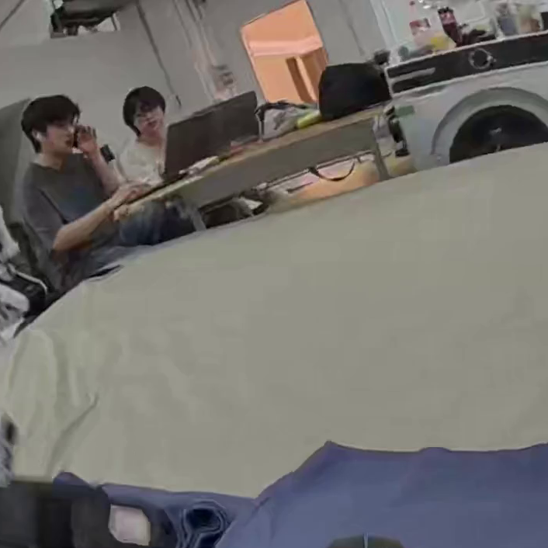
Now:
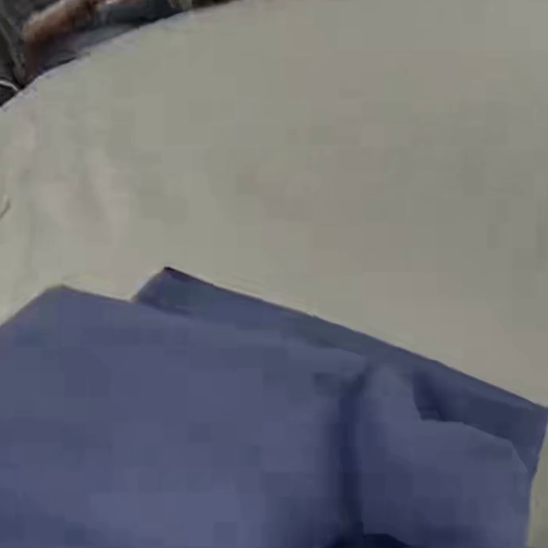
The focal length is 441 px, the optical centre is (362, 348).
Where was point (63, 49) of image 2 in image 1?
[91, 258]
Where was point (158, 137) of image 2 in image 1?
[213, 355]
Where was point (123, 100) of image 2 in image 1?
[173, 320]
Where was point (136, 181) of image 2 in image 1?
[205, 386]
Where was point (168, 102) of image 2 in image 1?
[213, 326]
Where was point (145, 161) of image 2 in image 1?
[208, 372]
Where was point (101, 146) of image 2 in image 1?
[168, 359]
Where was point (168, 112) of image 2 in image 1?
[215, 334]
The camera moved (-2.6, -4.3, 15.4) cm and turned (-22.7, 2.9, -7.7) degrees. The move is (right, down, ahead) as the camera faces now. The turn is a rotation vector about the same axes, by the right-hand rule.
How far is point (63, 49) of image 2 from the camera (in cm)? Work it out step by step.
In image 1: (91, 258)
Lens distortion: too large to triangulate
Depth by eye ~ 102.8 cm
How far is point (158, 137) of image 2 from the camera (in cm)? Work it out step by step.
In image 1: (213, 355)
Lens distortion: too large to triangulate
Depth by eye ~ 30.3 cm
